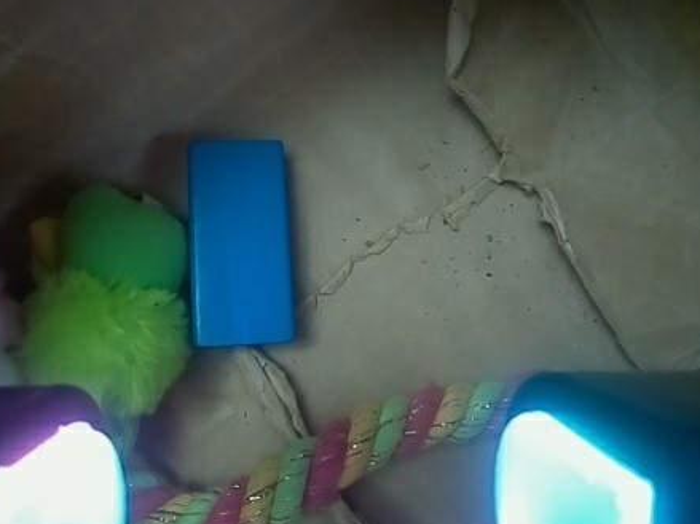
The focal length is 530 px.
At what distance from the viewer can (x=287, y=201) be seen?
167 mm

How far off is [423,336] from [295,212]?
2.38 inches

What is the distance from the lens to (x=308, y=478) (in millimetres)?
150

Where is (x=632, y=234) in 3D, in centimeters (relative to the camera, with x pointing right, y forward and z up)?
(9.6, 18.4, 0.9)

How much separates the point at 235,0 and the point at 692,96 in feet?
0.524

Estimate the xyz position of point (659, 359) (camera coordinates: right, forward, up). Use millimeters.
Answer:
(103, 181, -32)

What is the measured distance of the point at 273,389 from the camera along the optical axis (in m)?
0.177

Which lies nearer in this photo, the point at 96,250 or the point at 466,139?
the point at 96,250

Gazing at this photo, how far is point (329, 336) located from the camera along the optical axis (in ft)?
0.596

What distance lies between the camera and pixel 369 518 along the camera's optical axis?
0.588ft

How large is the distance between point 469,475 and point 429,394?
0.032m

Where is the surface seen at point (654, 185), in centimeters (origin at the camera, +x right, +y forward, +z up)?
(10.5, 18.6, 2.6)

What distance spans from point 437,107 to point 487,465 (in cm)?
12.2

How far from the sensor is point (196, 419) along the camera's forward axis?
177mm

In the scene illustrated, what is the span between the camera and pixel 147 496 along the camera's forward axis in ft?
0.525

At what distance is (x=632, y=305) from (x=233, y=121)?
14.8cm

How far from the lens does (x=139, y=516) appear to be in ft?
0.517

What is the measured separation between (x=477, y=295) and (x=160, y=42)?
0.436ft

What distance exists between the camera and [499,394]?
17.6 cm
